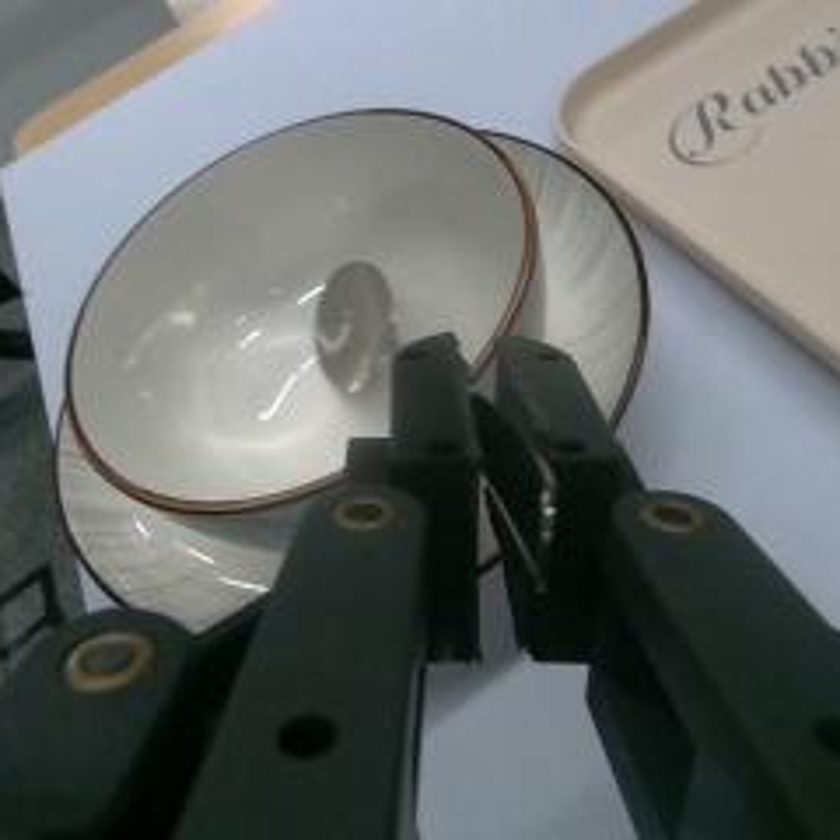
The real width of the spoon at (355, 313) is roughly 2 cm.
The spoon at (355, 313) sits 21 cm from the camera.
